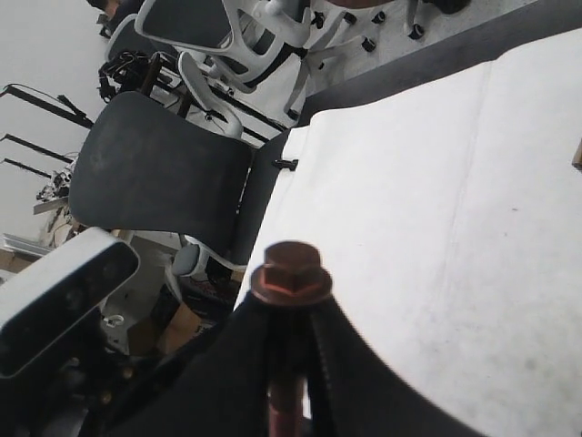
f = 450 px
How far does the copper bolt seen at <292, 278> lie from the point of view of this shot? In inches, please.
approx. 4.0 inches

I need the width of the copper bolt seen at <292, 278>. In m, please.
approx. 0.018 meters

